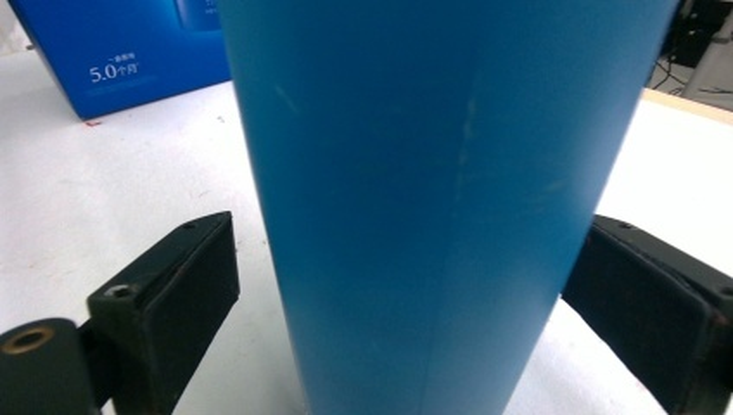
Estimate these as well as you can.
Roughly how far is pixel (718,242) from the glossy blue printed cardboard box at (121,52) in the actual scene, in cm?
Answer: about 39.3 centimetres
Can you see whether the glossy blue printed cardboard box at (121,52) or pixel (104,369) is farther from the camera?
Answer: the glossy blue printed cardboard box at (121,52)
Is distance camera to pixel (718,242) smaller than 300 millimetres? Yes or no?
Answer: yes
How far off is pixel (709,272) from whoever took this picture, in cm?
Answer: about 6.8 centimetres
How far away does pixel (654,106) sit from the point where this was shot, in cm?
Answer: about 30.4 centimetres
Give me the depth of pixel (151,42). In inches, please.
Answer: about 11.3 inches
